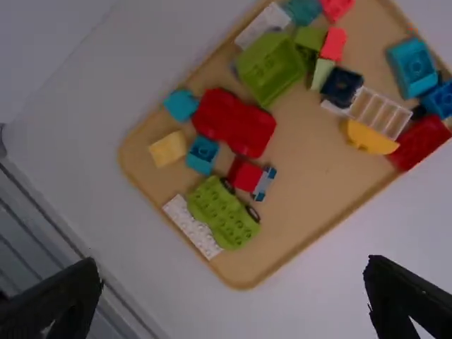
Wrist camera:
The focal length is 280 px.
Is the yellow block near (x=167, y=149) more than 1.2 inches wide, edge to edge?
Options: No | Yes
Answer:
Yes
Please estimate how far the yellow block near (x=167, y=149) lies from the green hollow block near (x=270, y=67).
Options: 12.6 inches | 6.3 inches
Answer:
6.3 inches
